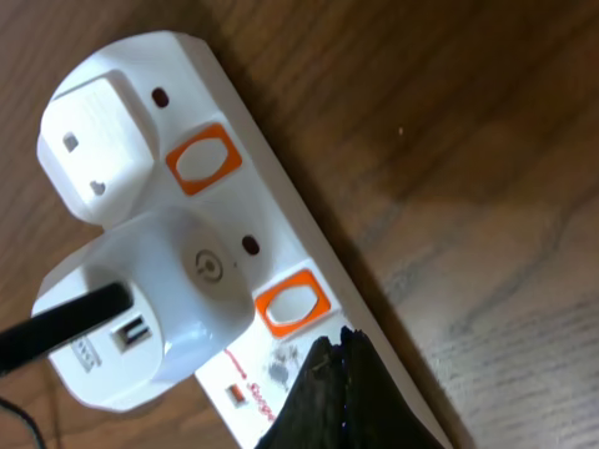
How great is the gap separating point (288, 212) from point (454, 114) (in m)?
0.059

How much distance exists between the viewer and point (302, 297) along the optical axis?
5.11 inches

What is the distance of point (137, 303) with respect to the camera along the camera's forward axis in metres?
0.105

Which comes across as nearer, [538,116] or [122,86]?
[538,116]

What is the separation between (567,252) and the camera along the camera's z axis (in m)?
0.112

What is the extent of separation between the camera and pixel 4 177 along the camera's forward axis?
0.681ft

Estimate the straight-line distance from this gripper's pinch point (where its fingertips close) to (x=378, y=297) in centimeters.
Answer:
5.2

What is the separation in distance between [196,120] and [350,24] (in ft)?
0.183

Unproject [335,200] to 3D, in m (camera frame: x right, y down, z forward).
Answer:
(0.012, -0.008, 0.138)

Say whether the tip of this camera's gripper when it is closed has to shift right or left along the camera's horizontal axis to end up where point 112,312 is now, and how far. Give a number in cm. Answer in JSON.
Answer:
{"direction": "left", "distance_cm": 5.2}

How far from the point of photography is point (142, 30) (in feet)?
0.504

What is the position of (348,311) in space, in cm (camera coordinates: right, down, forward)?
(1.6, 2.8, 13.2)

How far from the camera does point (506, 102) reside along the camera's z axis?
0.110 metres

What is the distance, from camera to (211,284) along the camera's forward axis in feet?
0.357

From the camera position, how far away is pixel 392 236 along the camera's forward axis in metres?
0.133

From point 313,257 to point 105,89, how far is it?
0.083 metres

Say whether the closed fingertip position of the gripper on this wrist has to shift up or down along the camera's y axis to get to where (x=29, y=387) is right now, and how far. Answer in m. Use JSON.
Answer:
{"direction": "down", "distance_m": 0.061}

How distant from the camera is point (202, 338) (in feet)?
0.351

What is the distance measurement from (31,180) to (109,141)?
0.094m

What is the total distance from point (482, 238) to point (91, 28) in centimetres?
16.5

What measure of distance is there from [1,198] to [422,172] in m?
0.207

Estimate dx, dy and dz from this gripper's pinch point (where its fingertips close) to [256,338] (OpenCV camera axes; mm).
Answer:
(-21, 3, 41)

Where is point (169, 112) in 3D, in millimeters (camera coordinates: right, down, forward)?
(-41, -35, 130)

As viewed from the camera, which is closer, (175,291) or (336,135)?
(175,291)

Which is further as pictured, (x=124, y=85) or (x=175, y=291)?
(x=124, y=85)
